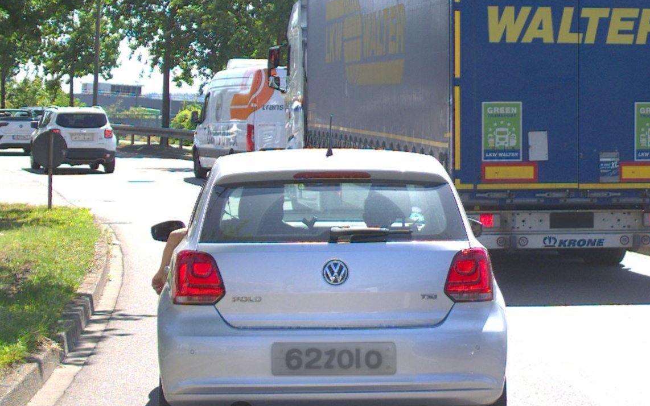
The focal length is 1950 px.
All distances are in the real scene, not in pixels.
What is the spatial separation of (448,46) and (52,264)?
4593 mm

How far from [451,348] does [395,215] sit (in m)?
0.77

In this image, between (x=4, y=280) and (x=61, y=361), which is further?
(x=4, y=280)

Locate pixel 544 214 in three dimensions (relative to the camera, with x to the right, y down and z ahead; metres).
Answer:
(2.70, 0.13, 23.87)

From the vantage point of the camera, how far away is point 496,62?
19013 mm

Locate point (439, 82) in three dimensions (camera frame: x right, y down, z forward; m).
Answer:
(1.21, -1.27, 20.71)

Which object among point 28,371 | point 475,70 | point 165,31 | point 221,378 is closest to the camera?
point 221,378

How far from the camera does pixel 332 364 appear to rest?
8694mm

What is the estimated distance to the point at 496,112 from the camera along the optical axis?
62.4 ft

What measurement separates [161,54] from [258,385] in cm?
6199

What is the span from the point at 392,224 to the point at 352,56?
18.8 meters

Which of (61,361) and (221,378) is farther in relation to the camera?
(61,361)

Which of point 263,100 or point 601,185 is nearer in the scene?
point 601,185

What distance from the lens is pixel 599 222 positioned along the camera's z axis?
19.4 metres

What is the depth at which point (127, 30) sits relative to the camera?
66042 mm

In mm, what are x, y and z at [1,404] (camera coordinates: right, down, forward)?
(-1668, 1033, 10158)

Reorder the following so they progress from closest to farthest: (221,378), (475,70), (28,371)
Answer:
1. (221,378)
2. (28,371)
3. (475,70)

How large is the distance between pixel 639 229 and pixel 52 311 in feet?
23.2

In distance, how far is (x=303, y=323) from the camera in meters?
8.76

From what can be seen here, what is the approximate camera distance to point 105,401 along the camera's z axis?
11.4m

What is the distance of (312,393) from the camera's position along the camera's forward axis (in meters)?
8.64

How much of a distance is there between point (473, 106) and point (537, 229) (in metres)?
1.42

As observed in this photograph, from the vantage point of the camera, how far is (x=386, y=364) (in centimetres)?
870
